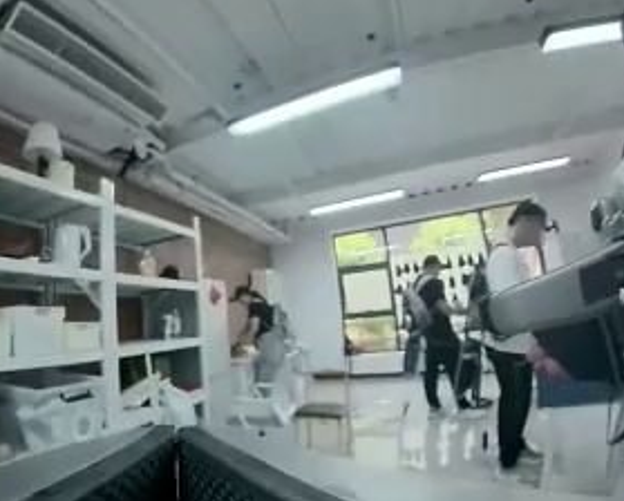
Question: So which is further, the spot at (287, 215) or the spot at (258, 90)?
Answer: spot at (287, 215)

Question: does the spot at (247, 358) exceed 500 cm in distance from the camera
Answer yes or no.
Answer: no

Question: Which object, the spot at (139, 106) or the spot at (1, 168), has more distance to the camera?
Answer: spot at (139, 106)

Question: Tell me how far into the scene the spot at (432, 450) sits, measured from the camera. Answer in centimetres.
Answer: 267

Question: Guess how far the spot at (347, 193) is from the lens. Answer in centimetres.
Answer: 512

